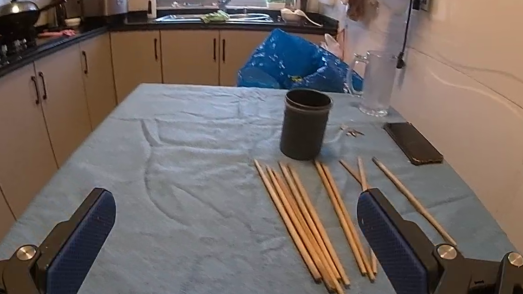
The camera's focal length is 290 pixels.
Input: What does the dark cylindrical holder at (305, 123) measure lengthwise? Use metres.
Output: 0.126 m
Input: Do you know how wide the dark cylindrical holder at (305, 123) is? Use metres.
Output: 0.071 m
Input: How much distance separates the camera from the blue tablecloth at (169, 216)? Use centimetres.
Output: 33.3 cm
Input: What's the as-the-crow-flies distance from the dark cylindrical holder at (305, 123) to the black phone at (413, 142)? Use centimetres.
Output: 26.8 cm
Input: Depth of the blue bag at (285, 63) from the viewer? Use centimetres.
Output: 103.4 cm
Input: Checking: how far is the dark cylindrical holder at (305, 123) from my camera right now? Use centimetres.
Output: 44.2 cm
